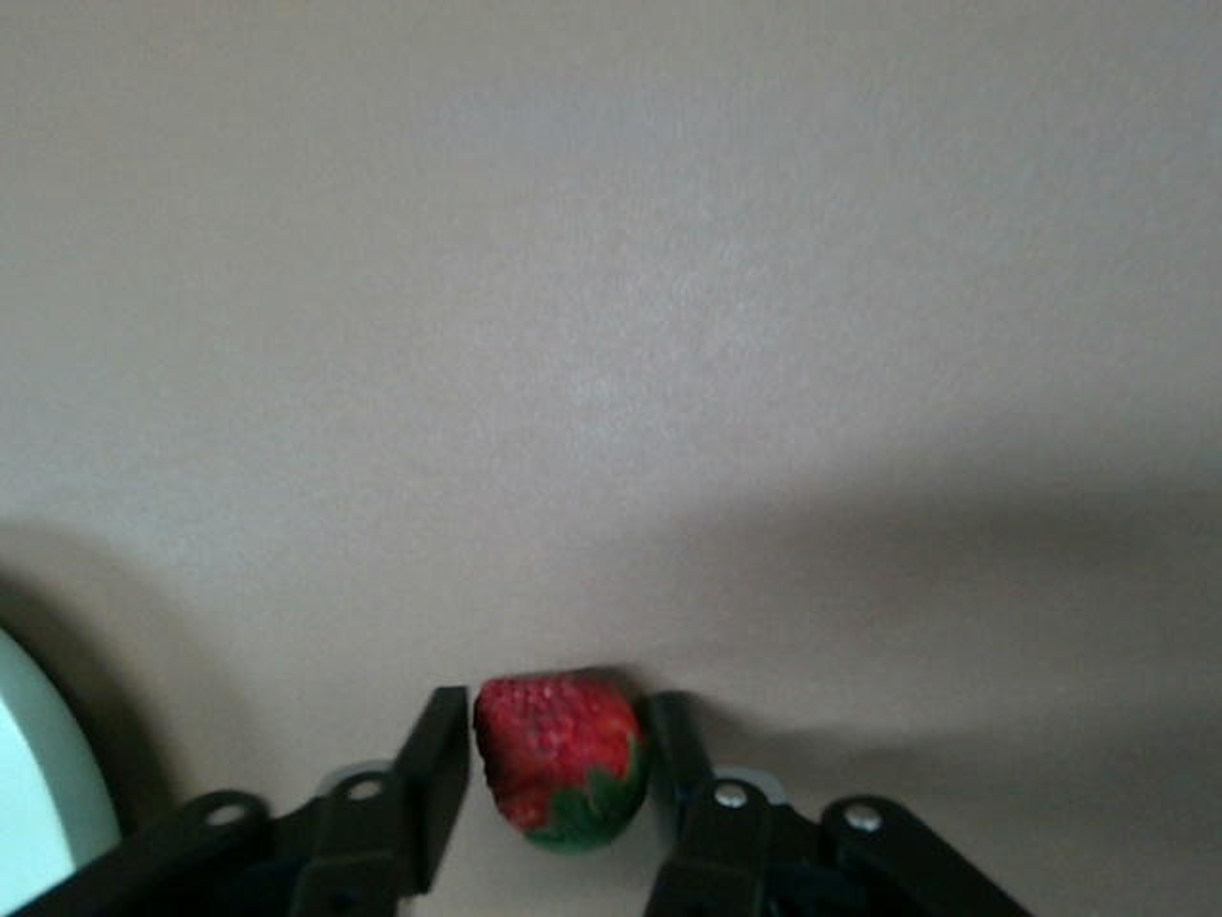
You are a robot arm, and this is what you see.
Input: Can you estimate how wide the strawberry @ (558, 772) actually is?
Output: roughly 3.1 centimeters
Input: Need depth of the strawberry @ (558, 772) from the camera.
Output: roughly 13.4 centimeters
